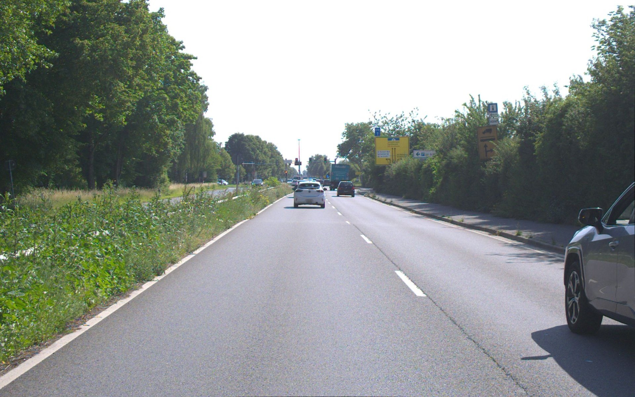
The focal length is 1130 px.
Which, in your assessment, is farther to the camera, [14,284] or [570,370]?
[14,284]

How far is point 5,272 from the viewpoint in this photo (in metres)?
9.79

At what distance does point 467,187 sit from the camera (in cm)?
5925

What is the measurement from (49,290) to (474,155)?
4790 centimetres

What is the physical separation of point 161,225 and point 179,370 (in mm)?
10188

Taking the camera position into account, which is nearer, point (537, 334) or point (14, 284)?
point (14, 284)

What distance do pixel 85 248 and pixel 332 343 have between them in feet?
14.5

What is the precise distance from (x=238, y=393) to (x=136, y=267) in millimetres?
6628

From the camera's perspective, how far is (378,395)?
8.00 m

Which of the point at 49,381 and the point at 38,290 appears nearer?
the point at 49,381

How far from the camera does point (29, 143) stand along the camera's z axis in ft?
195

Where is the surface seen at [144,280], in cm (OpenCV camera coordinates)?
(-237, 118, 1575)

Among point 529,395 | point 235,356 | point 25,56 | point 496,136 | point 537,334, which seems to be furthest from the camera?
point 496,136

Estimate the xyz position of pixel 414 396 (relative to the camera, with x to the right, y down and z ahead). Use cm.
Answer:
(70, 140, 792)

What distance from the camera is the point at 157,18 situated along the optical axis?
58968 mm

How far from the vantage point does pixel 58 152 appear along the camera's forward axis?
194 feet

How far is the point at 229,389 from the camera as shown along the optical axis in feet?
26.7

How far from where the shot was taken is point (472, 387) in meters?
8.37

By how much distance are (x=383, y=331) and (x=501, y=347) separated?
139cm

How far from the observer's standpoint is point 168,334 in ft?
35.9

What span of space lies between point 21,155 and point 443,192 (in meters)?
26.1

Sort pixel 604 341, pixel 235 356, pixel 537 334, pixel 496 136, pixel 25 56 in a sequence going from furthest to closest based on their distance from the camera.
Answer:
1. pixel 496 136
2. pixel 25 56
3. pixel 537 334
4. pixel 604 341
5. pixel 235 356

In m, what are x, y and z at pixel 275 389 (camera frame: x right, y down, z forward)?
(-0.29, 1.41, 8.26)
